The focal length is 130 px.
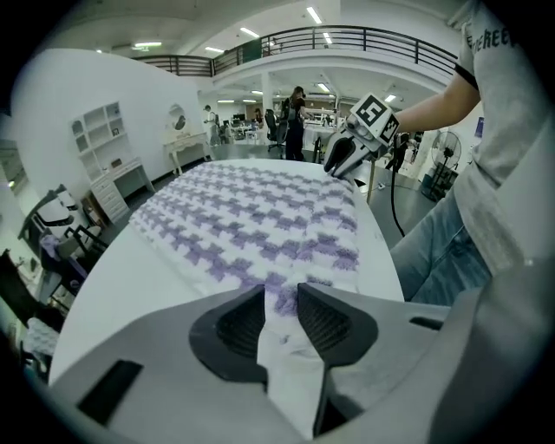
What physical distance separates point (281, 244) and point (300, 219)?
0.200 feet

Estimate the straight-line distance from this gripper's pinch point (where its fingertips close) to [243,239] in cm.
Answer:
11.2

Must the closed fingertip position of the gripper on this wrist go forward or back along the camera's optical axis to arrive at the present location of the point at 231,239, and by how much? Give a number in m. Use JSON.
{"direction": "forward", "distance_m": 0.087}

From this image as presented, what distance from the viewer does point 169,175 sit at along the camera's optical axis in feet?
11.542

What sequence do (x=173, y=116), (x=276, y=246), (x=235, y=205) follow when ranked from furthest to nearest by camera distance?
(x=173, y=116) > (x=235, y=205) > (x=276, y=246)

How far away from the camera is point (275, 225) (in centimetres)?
21.7

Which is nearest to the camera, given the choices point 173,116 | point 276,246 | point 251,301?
point 251,301

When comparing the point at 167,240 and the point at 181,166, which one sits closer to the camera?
the point at 167,240

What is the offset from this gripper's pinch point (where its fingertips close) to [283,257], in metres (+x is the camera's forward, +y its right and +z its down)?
(0.064, -0.004, -0.006)

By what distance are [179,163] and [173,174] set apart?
43.4 cm

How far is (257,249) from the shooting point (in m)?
0.185

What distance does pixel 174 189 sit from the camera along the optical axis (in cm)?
33.1

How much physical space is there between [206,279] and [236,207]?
148 mm

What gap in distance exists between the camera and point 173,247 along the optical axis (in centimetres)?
18.4

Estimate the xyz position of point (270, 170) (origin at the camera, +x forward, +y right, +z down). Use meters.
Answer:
(0.390, -0.030, -0.159)

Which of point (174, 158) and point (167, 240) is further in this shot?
point (174, 158)

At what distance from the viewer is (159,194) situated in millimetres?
316

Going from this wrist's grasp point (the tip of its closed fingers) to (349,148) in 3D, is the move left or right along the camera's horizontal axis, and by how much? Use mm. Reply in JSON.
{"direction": "right", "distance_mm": 157}

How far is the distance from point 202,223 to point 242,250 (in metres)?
0.105

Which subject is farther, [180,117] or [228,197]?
[180,117]

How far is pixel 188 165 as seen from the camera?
12.738 feet

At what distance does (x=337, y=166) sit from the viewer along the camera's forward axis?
0.893 feet

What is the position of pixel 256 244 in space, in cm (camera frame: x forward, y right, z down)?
(19.1, -3.5, 3.4)

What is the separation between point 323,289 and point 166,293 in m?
0.196

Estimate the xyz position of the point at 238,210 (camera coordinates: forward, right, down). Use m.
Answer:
(0.249, -0.080, -0.023)

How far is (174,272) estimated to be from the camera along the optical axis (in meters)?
0.155

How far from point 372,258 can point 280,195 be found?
8.40 inches
